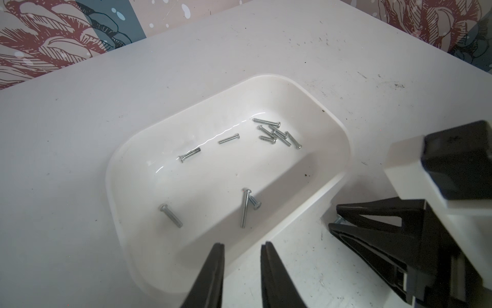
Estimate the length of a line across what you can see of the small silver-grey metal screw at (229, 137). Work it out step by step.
Physical span ≈ 3.3 cm
Opposite edges: (218, 141), (239, 135)
Apparent span = √((239 - 218)² + (141 - 135)²) = 22 px
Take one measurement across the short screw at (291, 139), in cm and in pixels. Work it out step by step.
Physical span ≈ 3.1 cm
Opposite edges: (285, 133), (300, 148)
Apparent span = √((300 - 285)² + (148 - 133)²) = 21 px
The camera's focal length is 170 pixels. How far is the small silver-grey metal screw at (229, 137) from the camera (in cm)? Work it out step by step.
Distance = focal length × physical span / apparent span = 170 × 3.3 / 22 = 25.5 cm
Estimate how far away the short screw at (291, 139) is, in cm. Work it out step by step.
Distance = focal length × physical span / apparent span = 170 × 3.1 / 21 = 25.1 cm
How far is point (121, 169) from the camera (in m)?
0.183
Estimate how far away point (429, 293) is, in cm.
12.3
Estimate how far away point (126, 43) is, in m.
0.395
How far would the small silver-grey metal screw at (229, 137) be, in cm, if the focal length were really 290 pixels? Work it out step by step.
Distance = focal length × physical span / apparent span = 290 × 3.3 / 22 = 43.5 cm
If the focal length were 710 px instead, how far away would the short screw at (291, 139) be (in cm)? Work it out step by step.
Distance = focal length × physical span / apparent span = 710 × 3.1 / 21 = 104.8 cm
